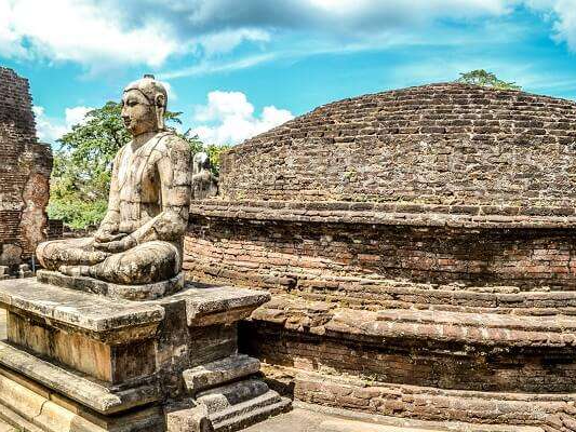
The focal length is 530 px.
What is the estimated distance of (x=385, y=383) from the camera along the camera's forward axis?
487 cm

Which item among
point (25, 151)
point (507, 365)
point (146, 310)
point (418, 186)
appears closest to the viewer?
point (146, 310)

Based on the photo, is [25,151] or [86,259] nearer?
[86,259]

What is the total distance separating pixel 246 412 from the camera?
14.5ft

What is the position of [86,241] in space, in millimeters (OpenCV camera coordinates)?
(-1855, 234, 4920)

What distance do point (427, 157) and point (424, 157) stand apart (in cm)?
4

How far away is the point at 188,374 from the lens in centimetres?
424

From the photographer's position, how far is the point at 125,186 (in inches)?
187

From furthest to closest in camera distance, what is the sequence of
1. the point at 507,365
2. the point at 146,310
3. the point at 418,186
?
the point at 418,186
the point at 507,365
the point at 146,310

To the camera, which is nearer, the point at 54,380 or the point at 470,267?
the point at 54,380

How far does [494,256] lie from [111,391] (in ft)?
11.9

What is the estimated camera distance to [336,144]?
658 centimetres

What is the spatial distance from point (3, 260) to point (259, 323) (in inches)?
413

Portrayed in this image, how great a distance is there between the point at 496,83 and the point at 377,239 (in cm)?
2014

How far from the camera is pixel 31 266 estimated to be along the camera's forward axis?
13.7 meters

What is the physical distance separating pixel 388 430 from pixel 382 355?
26.5 inches

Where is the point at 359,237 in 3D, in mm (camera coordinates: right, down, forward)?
(730, 216, 5447)

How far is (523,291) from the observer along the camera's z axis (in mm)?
5188

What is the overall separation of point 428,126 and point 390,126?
443 millimetres

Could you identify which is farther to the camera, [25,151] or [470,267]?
[25,151]

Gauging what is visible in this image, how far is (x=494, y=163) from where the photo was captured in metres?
5.94

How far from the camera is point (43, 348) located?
181 inches

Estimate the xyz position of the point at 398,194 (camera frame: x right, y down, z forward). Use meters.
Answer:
(1.26, -0.24, 6.06)
